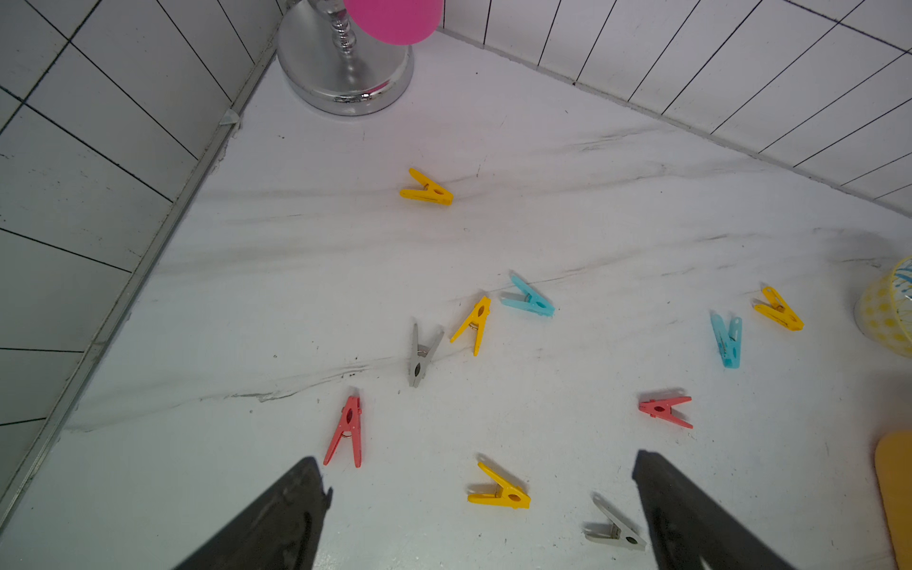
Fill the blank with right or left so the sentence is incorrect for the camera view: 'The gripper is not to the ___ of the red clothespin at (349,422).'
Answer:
Right
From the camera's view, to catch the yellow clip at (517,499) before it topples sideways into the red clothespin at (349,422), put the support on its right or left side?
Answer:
Left
